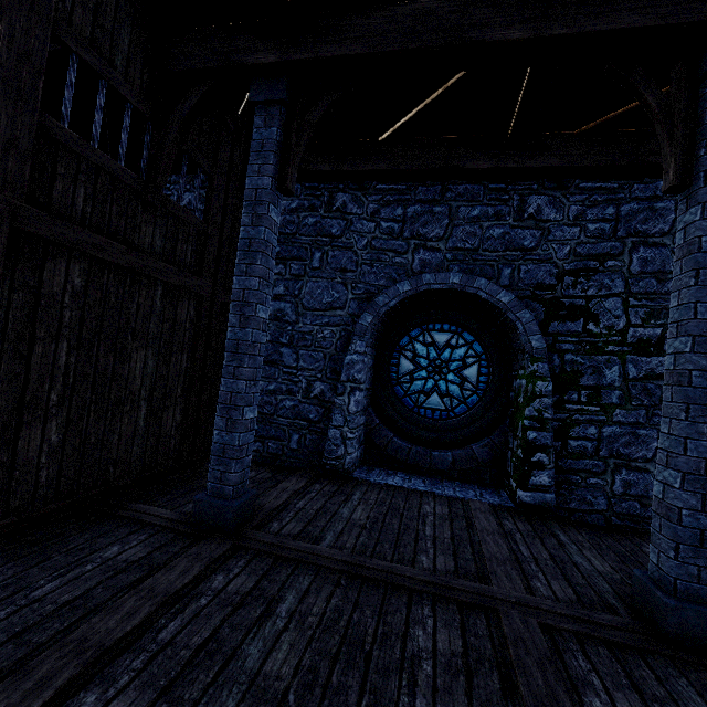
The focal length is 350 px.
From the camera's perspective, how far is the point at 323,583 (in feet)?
11.0

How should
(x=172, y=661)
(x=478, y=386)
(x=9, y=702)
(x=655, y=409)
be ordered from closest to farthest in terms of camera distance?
(x=9, y=702) < (x=172, y=661) < (x=655, y=409) < (x=478, y=386)

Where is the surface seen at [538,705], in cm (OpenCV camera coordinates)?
(119, 226, 227)

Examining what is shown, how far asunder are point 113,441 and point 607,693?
5230mm

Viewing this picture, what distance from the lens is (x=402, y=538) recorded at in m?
4.40

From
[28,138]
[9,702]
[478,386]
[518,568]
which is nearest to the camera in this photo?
[9,702]

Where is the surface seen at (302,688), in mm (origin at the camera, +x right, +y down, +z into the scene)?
(-325, 2123, 2238)

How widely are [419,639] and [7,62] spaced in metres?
5.76

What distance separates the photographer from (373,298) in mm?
6688

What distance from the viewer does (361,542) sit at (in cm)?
417

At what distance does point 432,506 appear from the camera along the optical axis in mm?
5609

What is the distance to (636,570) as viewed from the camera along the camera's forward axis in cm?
349

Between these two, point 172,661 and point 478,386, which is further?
point 478,386

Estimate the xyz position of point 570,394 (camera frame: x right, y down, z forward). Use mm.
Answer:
(3588, 685, 5844)

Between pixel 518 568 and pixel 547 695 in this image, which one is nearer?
pixel 547 695

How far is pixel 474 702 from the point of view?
2283 millimetres

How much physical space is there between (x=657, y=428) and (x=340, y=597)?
552 centimetres

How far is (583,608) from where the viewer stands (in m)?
3.39

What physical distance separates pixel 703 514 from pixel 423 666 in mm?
2724

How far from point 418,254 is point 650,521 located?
18.7 ft

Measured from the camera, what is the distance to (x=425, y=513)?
530cm

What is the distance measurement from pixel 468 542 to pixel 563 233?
203 inches

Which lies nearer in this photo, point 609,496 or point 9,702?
point 9,702
